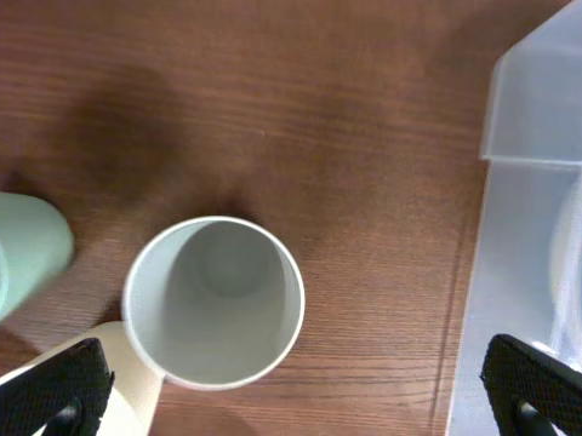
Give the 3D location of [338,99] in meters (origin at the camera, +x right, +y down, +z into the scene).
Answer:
(0.030, -0.075, 0.249)

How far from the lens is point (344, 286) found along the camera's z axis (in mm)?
260

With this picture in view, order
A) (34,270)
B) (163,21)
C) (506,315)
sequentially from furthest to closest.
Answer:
(506,315) > (163,21) > (34,270)

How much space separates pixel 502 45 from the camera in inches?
9.86

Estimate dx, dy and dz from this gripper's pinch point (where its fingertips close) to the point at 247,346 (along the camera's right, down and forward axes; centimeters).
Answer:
(-2.3, 3.2, 10.6)

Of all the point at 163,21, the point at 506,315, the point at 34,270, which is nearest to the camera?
the point at 34,270

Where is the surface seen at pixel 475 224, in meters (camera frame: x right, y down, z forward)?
(0.124, 0.004, 0.259)

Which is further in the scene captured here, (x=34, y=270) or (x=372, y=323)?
(x=372, y=323)

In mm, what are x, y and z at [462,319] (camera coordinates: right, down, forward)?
(117, 69, 265)

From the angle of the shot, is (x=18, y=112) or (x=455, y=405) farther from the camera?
(x=455, y=405)

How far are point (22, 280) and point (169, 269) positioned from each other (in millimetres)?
66

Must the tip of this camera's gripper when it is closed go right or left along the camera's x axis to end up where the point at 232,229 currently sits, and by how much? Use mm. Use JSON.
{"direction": "left", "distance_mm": 39}

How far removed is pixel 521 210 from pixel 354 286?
12.3 centimetres

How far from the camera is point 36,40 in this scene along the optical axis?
24.0 centimetres

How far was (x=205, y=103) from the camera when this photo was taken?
24.7cm

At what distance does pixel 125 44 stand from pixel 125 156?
68 millimetres

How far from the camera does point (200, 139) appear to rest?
24.9 centimetres

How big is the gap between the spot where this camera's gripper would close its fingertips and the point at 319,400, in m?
0.195

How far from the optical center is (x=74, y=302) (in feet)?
0.835

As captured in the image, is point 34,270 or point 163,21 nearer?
point 34,270

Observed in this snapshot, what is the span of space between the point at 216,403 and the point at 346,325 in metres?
0.102

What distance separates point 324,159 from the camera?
25.2cm

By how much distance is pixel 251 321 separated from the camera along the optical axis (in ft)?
0.754

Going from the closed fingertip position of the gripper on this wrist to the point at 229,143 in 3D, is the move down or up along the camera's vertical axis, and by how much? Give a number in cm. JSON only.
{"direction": "up", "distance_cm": 8.1}

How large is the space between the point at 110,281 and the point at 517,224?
0.270 m

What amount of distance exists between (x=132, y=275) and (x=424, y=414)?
8.74 inches

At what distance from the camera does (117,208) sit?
0.250m
